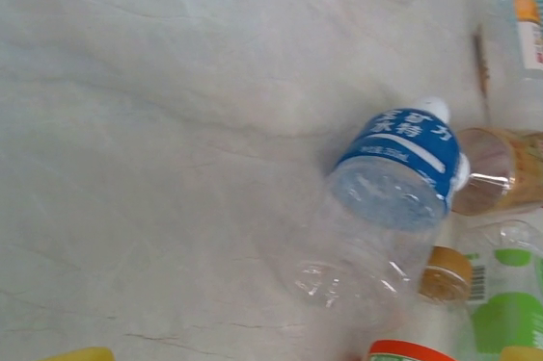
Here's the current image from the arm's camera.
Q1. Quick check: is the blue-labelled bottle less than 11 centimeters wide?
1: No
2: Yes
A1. 2

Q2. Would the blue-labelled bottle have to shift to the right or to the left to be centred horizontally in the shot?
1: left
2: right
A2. 1

